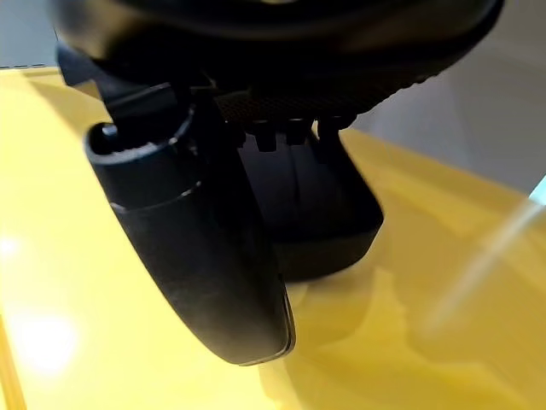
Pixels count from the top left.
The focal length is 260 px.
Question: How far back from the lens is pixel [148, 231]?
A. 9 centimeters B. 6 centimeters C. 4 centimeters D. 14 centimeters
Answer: B

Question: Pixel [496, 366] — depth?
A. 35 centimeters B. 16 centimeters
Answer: B

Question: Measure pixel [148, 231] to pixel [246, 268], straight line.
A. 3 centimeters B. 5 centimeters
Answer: A

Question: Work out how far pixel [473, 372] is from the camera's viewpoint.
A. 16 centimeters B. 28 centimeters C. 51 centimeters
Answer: A

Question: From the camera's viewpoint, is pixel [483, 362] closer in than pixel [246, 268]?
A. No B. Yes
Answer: A

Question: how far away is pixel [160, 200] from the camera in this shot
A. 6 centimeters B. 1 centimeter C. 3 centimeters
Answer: A

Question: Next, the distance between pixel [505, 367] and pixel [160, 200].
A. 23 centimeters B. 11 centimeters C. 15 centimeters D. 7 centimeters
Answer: A

